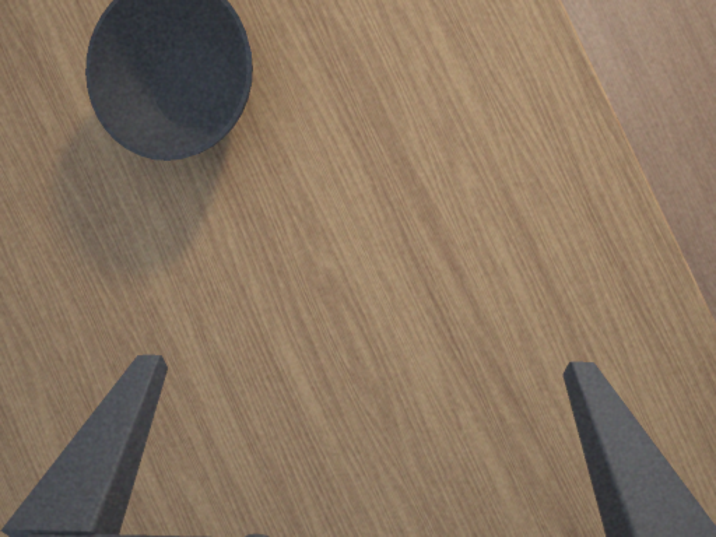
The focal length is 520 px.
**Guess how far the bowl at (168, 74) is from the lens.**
14.5 inches

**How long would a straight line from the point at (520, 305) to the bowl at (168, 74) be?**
11.5 inches

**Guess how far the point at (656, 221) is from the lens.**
12.6 inches

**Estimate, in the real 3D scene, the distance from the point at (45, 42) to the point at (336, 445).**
14.5 inches

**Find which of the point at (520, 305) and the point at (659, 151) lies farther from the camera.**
the point at (659, 151)

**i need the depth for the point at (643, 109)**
44.6 inches

